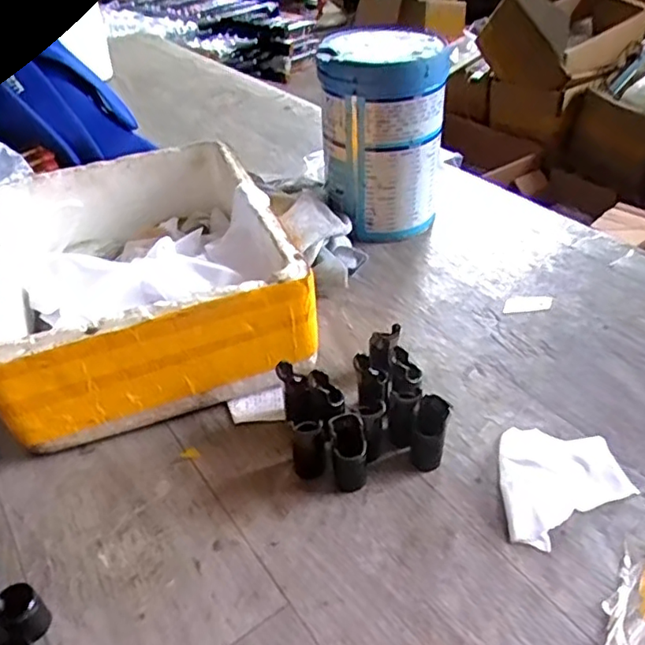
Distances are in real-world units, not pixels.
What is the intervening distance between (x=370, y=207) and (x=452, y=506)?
34.1 centimetres

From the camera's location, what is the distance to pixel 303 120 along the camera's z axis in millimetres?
927

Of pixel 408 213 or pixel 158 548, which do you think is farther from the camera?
pixel 408 213

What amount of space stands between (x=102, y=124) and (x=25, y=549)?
1.661ft

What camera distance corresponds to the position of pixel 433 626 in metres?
0.337

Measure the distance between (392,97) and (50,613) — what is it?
484 mm

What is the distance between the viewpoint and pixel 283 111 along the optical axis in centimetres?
96.1

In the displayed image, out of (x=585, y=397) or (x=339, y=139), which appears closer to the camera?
(x=585, y=397)

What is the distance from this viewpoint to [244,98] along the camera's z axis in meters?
1.017

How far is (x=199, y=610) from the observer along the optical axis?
347 mm

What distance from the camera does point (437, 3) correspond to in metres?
2.449

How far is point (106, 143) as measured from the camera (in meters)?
0.709

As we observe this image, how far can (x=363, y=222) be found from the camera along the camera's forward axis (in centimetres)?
64.1

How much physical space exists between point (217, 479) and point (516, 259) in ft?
1.223

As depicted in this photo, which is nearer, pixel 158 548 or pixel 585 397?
pixel 158 548

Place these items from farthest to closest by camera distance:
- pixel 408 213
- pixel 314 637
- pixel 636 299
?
1. pixel 408 213
2. pixel 636 299
3. pixel 314 637

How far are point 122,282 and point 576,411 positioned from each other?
367mm

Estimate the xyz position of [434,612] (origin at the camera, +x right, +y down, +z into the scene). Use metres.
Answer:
(0.064, 0.166, 0.343)

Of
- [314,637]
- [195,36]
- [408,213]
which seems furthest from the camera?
[195,36]

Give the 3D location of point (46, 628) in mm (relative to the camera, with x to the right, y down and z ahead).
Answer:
(-158, 175, 342)

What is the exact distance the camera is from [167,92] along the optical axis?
41.56 inches

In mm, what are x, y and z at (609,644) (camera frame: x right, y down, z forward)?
(156, 174, 324)
